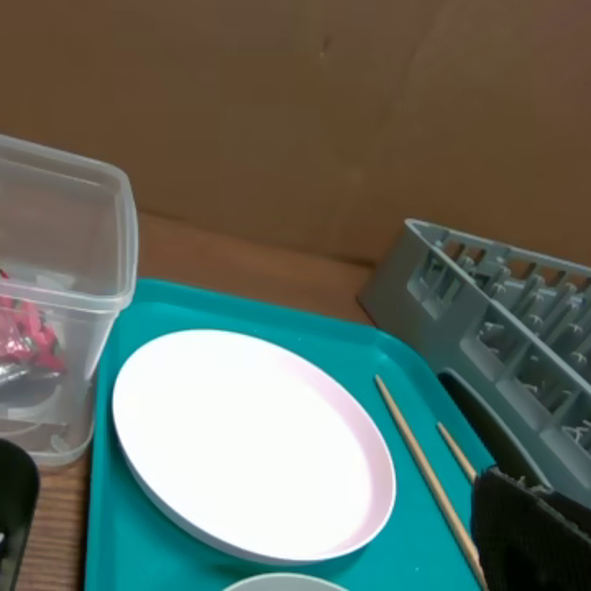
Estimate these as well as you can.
1. Say whether the plate located at (x=253, y=444) is less than 0.41m from the pincer tips.
yes
